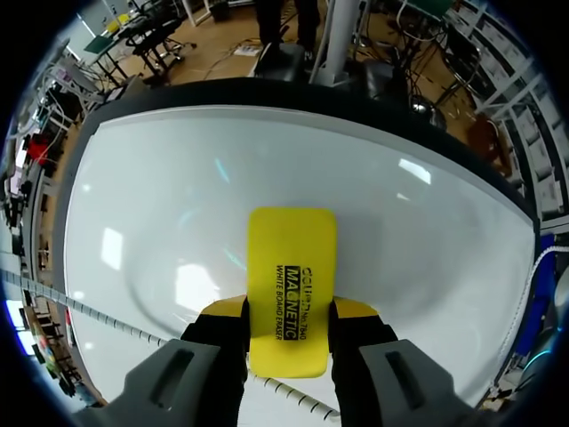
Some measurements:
| the yellow eraser depth estimate | 9.1 cm |
| distance from camera to the surface at (230, 288) | 12.2 cm |
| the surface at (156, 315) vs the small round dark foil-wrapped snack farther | Not in the image |
